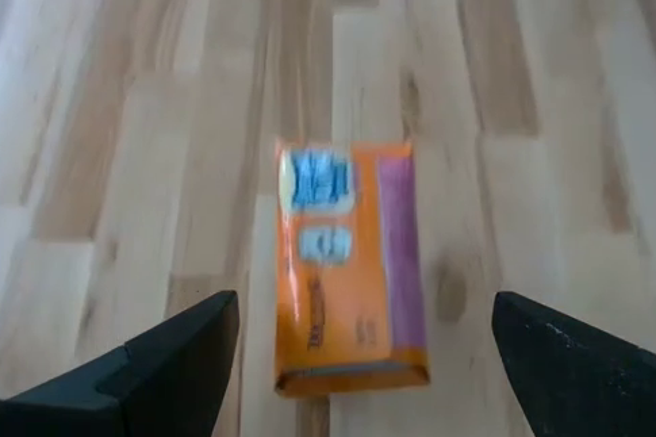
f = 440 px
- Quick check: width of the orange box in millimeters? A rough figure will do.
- Roughly 37 millimetres.
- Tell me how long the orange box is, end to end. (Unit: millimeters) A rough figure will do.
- Roughly 66 millimetres.
